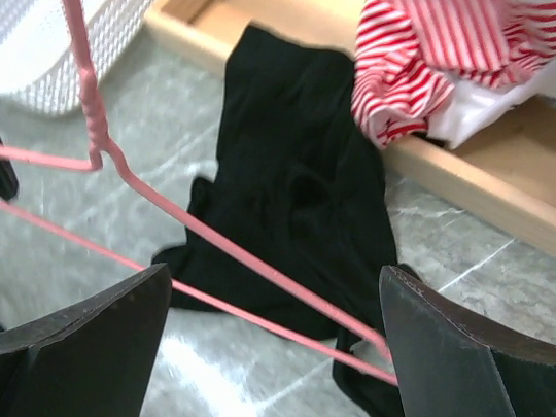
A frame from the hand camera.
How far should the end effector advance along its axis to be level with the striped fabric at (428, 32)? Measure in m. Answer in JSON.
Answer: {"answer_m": 0.265}
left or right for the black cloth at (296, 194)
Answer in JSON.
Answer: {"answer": "right"}
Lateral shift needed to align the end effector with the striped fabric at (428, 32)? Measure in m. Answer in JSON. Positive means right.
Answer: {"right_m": 0.125}
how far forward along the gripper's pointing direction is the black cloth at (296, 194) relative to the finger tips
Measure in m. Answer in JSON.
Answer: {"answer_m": 0.186}
